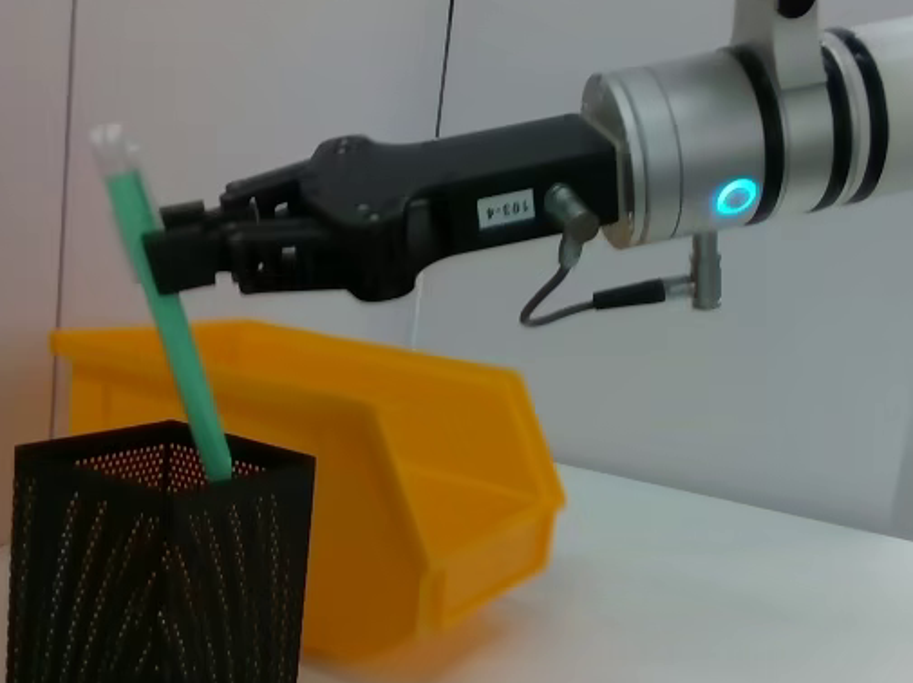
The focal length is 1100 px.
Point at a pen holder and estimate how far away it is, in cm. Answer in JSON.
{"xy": [154, 624], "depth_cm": 33.6}
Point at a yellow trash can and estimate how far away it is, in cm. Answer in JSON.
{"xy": [438, 503], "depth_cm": 56.7}
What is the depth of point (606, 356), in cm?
86.9
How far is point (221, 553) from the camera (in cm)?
34.9
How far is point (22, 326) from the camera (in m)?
0.555
